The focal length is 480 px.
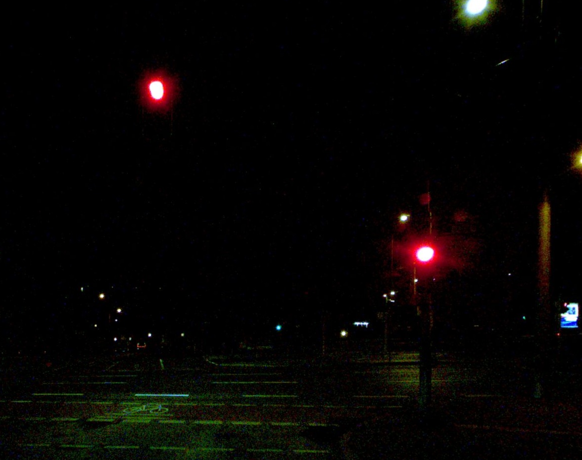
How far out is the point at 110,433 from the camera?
23.0 ft

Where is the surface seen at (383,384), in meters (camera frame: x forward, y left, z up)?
(16.11, -3.02, -4.91)

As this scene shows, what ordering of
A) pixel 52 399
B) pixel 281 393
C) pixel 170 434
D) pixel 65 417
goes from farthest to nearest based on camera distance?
pixel 281 393 > pixel 52 399 > pixel 65 417 > pixel 170 434

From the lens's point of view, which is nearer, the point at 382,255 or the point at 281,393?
the point at 281,393

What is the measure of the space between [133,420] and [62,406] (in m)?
2.67

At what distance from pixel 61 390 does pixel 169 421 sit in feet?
21.1

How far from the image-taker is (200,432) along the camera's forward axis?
743 centimetres

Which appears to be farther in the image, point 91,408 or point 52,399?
point 52,399

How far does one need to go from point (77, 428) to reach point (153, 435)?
145 centimetres

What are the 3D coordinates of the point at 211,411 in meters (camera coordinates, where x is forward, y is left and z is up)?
(9.79, 1.61, -3.76)

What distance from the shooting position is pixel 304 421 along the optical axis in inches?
354

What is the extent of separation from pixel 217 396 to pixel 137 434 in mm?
5457

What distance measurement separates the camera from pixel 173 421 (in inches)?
329

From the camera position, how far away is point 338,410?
10506 mm

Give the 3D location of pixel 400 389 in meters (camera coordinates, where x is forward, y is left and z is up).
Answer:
(14.92, -3.26, -4.67)

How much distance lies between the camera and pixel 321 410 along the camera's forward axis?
10390 mm

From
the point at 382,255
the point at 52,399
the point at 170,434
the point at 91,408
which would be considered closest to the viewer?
the point at 170,434

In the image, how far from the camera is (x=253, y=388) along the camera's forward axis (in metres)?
14.4

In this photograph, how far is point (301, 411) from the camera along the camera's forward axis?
33.3ft

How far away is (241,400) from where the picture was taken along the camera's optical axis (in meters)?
11.7

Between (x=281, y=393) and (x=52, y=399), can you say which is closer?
(x=52, y=399)

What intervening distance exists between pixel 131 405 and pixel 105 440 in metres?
3.78

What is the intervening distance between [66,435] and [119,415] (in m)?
2.09
